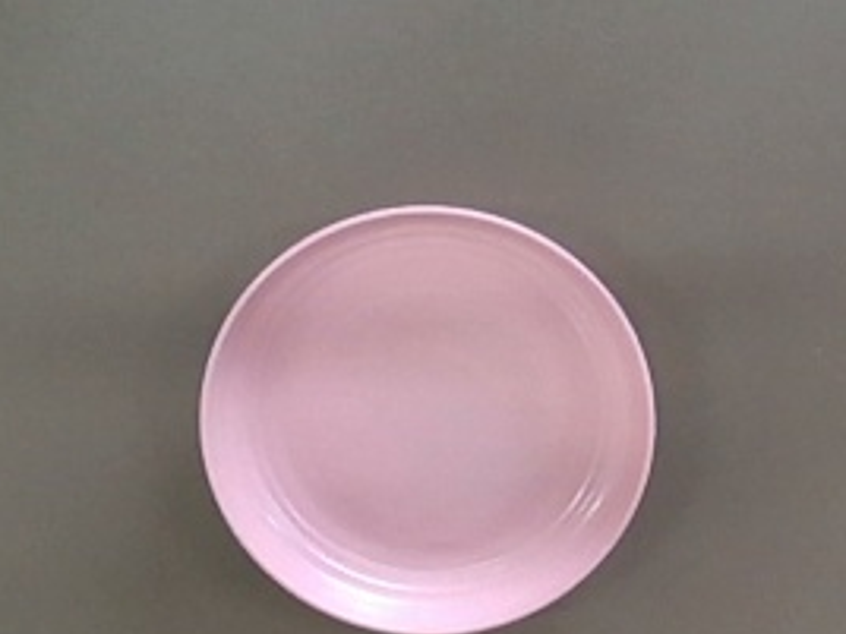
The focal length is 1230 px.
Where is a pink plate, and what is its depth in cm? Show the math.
Position in the image: (430, 417)
Opposite edges: (203, 421), (651, 421)
Span in pixels = 651 - 203 = 448 px
Actual span ≈ 19.7 cm
Distance = focal length * actual span / span in pixels = 1230 * 19.7 / 448 = 54.1 cm
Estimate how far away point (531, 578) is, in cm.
57.0
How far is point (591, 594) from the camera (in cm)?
58.6
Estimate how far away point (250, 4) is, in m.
0.507
